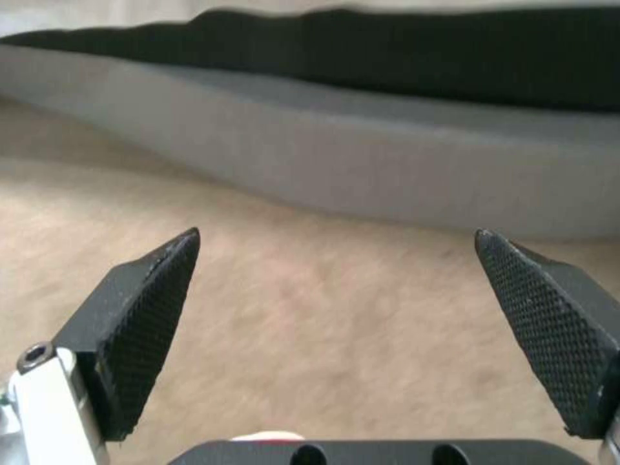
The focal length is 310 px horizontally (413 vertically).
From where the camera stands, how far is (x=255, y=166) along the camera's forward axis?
1.915ft

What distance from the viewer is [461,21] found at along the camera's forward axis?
35.2cm

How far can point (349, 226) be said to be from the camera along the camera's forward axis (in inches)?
21.62

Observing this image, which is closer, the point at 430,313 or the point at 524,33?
the point at 524,33

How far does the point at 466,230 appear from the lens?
522mm

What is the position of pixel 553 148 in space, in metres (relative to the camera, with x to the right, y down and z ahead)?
(0.321, -0.087, 0.411)

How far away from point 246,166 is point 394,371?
37.0 centimetres

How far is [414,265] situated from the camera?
51.1cm

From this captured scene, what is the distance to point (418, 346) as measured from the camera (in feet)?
1.503

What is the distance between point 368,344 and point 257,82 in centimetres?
33.9

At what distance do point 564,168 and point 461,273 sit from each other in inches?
6.81

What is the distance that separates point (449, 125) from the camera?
431 mm

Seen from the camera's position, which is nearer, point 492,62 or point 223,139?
point 492,62

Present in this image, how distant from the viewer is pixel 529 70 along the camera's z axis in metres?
0.368

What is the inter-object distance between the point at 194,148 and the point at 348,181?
1.014 ft

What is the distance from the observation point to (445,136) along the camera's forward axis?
17.32 inches

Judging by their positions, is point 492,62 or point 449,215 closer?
point 492,62

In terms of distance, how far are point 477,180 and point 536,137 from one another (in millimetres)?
83

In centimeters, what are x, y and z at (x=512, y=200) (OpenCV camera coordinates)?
(30.8, -4.0, 47.4)

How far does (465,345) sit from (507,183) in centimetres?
19.0

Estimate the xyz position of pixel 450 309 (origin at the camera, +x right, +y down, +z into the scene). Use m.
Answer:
(0.213, 0.084, 0.477)
